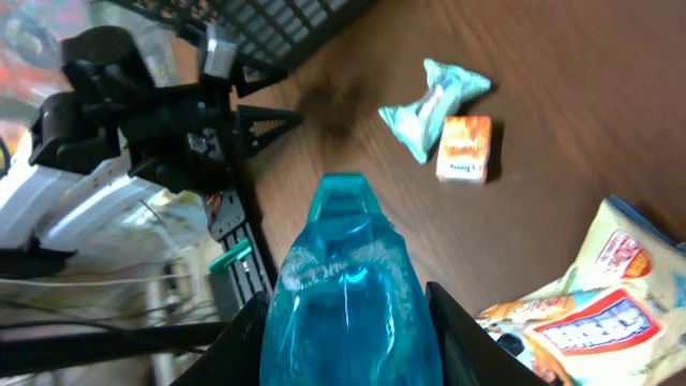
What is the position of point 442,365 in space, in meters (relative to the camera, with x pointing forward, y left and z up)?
(0.076, -0.023, -0.038)

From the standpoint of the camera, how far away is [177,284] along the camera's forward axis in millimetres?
1653

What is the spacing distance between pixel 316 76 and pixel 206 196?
260mm

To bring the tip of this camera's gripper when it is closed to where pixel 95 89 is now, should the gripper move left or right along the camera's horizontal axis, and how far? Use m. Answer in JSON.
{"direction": "left", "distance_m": 0.242}

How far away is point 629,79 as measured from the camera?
1.178 feet

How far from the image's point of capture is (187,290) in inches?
63.98

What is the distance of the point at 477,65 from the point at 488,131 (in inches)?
4.17

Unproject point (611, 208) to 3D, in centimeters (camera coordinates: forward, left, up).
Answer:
(30.3, -23.9, -1.5)

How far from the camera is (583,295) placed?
0.937 feet

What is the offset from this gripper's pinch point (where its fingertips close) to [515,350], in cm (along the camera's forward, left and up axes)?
(22.7, -16.4, -11.3)

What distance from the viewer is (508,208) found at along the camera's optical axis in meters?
0.381

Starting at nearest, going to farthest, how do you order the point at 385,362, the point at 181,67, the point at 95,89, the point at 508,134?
the point at 385,362
the point at 95,89
the point at 508,134
the point at 181,67

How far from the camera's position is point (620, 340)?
0.898ft

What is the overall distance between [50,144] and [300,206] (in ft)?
0.963

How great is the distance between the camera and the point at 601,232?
30.1 centimetres

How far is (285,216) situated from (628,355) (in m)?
0.402

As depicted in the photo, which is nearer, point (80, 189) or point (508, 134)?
point (508, 134)

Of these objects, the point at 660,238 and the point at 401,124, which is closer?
the point at 660,238

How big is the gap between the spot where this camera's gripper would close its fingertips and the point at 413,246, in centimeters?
33.7

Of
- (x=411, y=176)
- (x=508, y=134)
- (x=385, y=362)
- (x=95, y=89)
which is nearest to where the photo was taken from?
(x=385, y=362)

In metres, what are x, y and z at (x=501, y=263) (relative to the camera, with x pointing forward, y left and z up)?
(0.370, -0.172, -0.077)

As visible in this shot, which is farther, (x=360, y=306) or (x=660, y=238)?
(x=660, y=238)

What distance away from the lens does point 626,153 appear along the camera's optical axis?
34.4 centimetres

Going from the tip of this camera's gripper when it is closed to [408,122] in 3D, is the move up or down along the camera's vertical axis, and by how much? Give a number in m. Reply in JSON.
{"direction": "up", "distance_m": 0.117}

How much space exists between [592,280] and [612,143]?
15.1cm

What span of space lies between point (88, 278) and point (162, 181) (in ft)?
4.063

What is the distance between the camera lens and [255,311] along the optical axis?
0.084m
